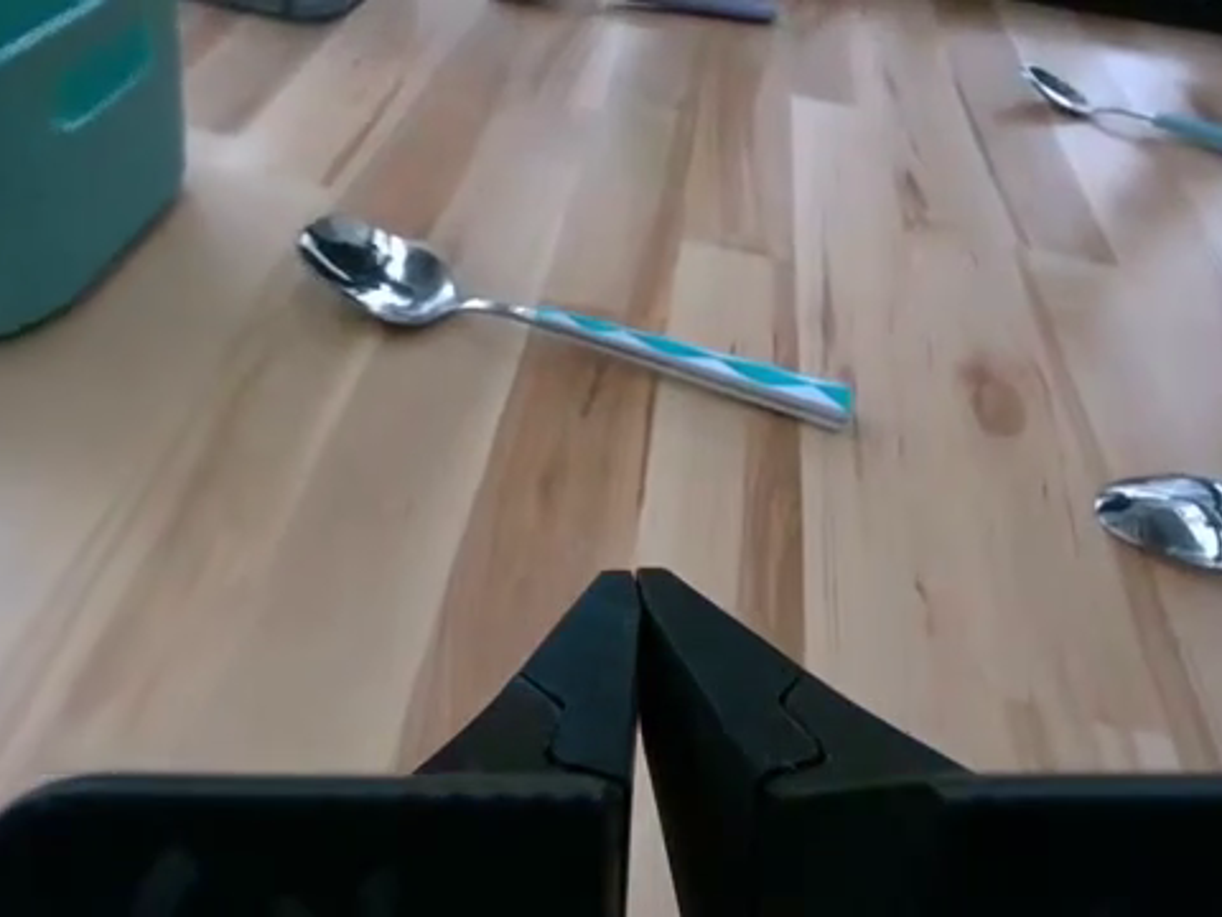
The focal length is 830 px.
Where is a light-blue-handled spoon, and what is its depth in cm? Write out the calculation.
Location: (383, 268)
Opposite edges: (299, 247), (835, 427)
Size in pixels = √((835 − 299)² + (427 − 247)²) = 565 px
Physical size ≈ 17.3 cm
Distance from the camera = focal length × physical size / size in pixels = 830 × 17.3 / 565 = 25.4 cm
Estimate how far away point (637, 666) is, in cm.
7.9
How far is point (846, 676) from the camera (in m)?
0.195
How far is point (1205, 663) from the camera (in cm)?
20.8
